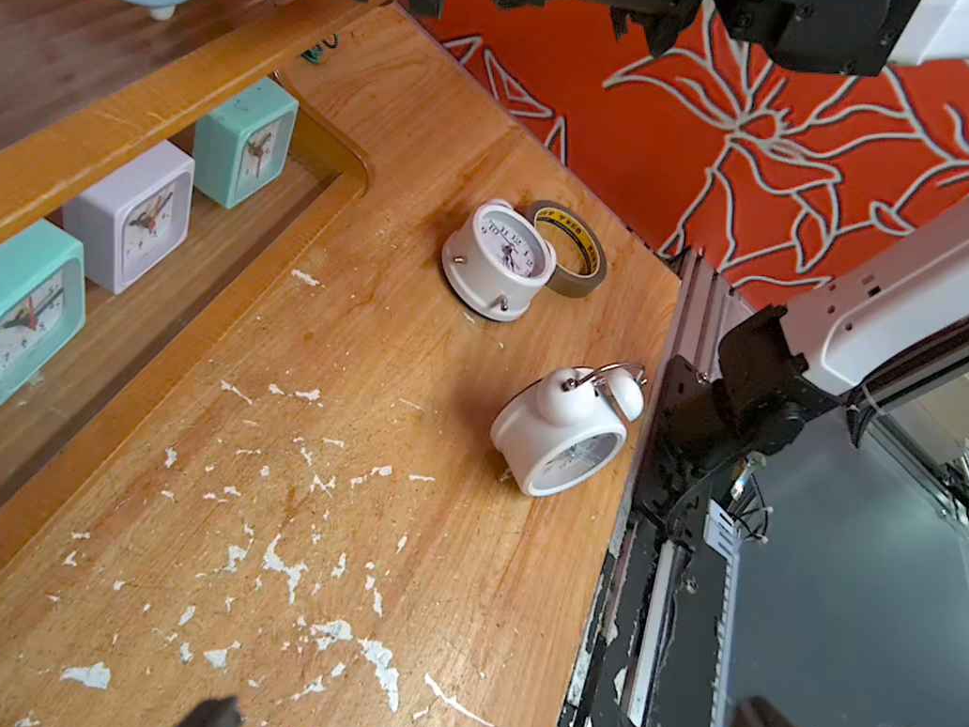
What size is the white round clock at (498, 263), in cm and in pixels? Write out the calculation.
Actual size ~ 7.6 cm
Edge pixels: (462, 226), (532, 297)
Size in the image = sqrt((532 - 462)**2 + (297 - 226)**2) = 100 px
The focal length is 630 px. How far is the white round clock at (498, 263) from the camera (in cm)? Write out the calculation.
Distance = focal length * actual size / size in the image = 630 * 7.6 / 100 = 47.9 cm
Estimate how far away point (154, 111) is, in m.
0.24
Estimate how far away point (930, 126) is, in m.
0.65
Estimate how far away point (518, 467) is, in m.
0.42
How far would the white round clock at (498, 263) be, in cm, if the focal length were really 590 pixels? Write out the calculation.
Distance = focal length * actual size / size in the image = 590 * 7.6 / 100 = 44.8 cm
